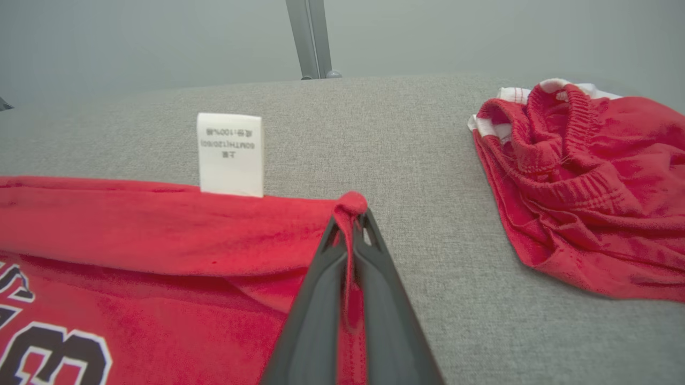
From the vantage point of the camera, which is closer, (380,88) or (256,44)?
(380,88)

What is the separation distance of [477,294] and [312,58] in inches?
21.79

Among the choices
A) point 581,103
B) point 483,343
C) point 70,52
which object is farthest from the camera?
point 70,52

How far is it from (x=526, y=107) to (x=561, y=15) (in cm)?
41.8

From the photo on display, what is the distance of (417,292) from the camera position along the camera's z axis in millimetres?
142

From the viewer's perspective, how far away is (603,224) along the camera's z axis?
0.426 ft

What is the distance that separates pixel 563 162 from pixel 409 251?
10.4 centimetres

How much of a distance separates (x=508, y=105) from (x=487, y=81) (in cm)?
13.1

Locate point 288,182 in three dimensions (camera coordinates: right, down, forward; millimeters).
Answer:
(-39, -7, 198)

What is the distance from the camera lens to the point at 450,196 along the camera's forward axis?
179 millimetres

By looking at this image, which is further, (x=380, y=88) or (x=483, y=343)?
(x=380, y=88)

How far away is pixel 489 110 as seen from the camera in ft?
0.64

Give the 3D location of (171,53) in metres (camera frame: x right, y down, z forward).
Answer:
(-0.374, -0.305, 0.567)

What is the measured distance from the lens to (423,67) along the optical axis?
0.54 metres

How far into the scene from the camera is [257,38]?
527 mm

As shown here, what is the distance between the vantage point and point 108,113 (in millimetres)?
303

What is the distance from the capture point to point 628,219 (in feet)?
0.41

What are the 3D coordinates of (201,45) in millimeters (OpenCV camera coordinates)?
(-296, -310, 548)

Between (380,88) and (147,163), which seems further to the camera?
(380,88)

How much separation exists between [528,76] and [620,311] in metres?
0.25

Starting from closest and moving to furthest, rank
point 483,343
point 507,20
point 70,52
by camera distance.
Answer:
point 483,343
point 507,20
point 70,52

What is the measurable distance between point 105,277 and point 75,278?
0.070ft

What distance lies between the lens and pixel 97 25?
1.739 feet
